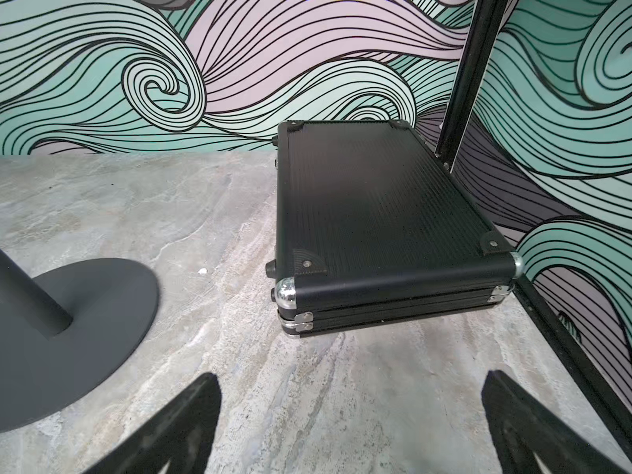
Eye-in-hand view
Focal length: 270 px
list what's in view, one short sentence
A hard case with metal corners, a round base with a pole, patterned wall panels with a dark frame, a stone-look floor and two gripper fingers.
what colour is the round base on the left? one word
Gray
How far from the camera would you say the black case at pixel (379, 213) is?
I'd say 26.7cm.
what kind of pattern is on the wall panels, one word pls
Waves
